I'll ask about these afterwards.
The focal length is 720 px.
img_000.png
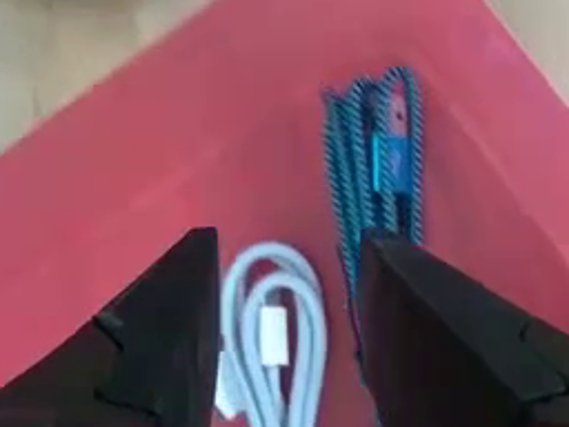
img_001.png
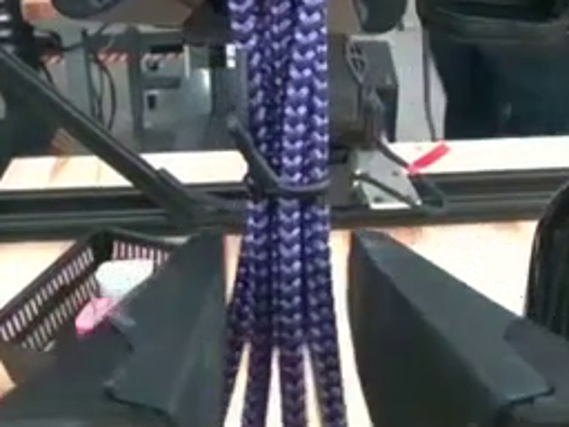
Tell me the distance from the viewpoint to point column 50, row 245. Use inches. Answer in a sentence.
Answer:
The estimated depth of point column 50, row 245 from the camera is 27.2 inches.
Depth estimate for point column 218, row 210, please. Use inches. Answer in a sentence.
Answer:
Point column 218, row 210 has a depth from the camera of 27.5 inches.
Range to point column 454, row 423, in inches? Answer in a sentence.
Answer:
From where the picture was taken, point column 454, row 423 is about 3.0 inches away.
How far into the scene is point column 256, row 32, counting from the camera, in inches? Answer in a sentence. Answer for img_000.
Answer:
The z-distance from the camera to point column 256, row 32 is 7.7 inches.
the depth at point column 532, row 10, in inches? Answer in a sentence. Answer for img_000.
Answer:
Looking through the camera, point column 532, row 10 is about 8.6 inches away.
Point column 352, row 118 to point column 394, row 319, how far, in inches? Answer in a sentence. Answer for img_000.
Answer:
The real-world distance between point column 352, row 118 and point column 394, row 319 is approximately 5.1 inches.
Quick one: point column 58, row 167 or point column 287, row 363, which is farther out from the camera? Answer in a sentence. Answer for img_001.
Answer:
In terms of distance to the camera, between point column 287, row 363 and point column 58, row 167 the larger belongs to point column 58, row 167.
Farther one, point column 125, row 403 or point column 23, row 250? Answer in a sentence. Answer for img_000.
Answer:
Seen from the camera, of point column 125, row 403 and point column 23, row 250 the further one is point column 23, row 250.
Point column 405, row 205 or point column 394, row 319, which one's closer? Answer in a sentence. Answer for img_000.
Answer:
From the camera's viewpoint, the closer of point column 394, row 319 and point column 405, row 205 is point column 394, row 319.
